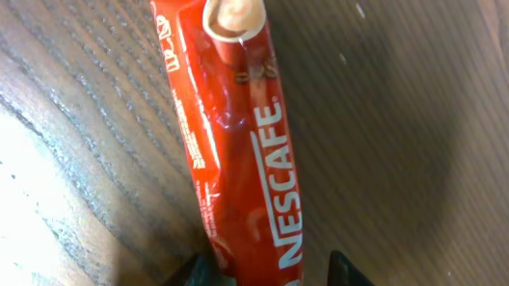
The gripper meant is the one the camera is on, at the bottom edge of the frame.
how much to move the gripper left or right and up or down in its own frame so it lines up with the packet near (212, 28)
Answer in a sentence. The gripper should go 0.4 in to the left and 2.8 in up.
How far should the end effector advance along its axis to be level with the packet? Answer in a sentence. The approach-axis offset between the TCP and the packet is 0.3 in.
